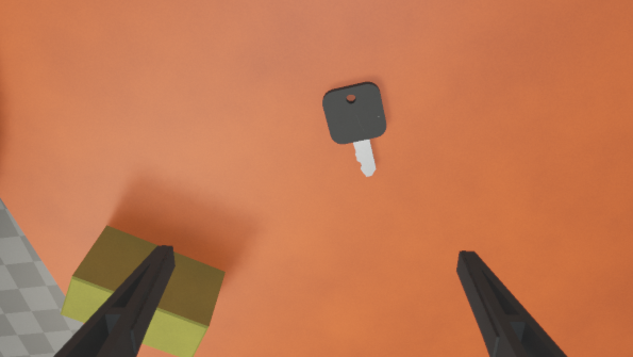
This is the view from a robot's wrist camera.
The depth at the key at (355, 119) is 222 millimetres.
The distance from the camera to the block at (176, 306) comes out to 236 millimetres.
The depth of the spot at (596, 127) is 222 millimetres.
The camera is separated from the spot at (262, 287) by 274 millimetres.
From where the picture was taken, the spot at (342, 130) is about 224 millimetres away.
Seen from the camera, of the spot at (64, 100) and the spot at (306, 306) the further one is the spot at (306, 306).
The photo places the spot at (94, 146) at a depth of 237 millimetres.
